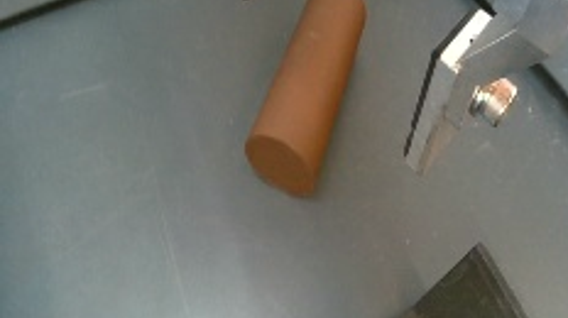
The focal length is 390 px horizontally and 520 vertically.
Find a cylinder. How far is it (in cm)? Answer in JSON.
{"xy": [287, 140], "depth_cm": 18.9}
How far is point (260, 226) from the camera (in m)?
0.212
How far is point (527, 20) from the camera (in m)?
0.093
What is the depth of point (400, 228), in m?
0.213
